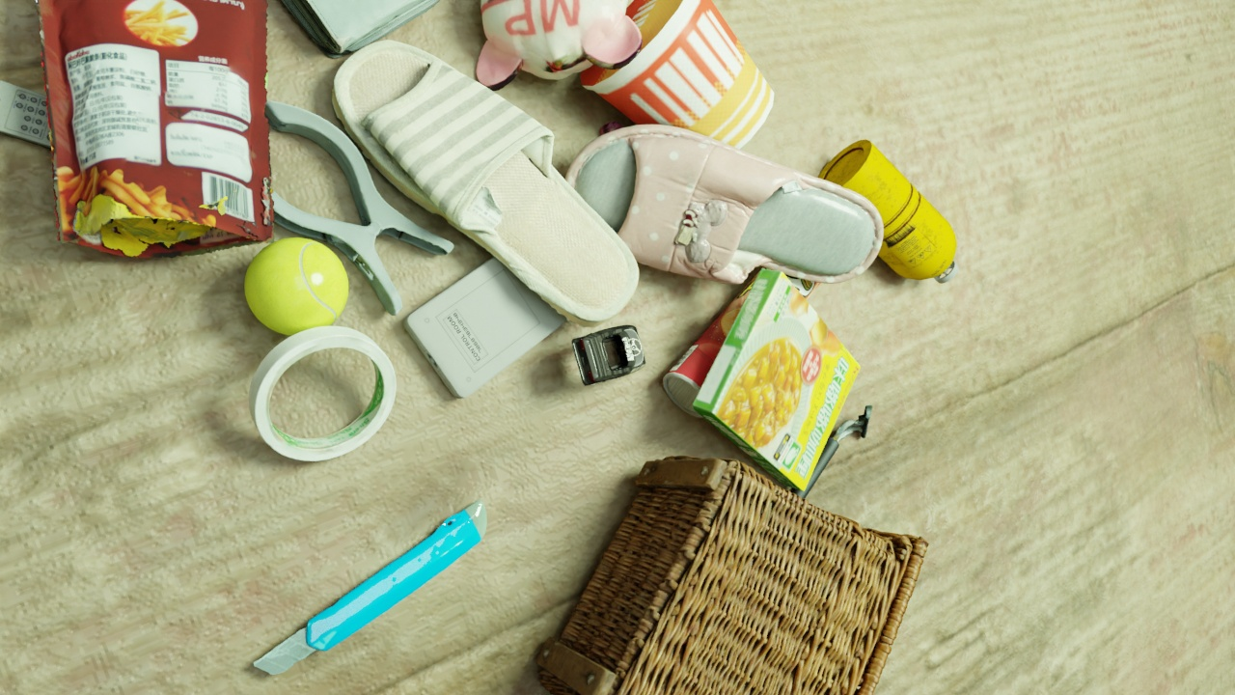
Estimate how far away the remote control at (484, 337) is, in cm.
68.5
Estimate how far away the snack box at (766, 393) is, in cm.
76.0
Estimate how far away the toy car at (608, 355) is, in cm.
70.1
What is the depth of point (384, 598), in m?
0.61
